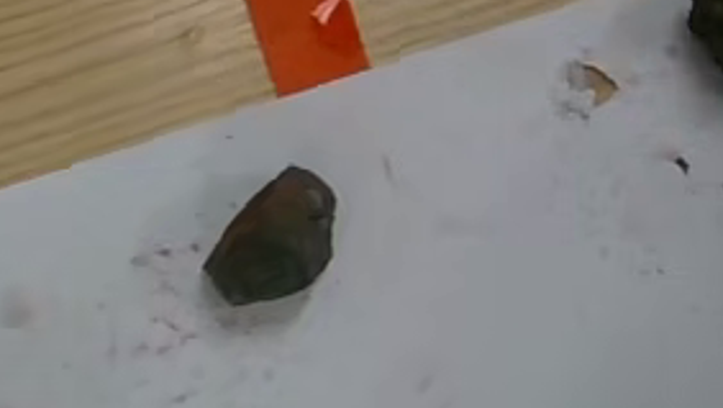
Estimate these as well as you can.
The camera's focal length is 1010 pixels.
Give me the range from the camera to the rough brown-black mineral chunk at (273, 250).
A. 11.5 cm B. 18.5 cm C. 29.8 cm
B
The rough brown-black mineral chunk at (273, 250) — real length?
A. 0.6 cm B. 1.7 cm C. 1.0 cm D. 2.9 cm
D
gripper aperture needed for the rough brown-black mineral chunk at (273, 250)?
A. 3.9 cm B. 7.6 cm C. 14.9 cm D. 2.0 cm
D
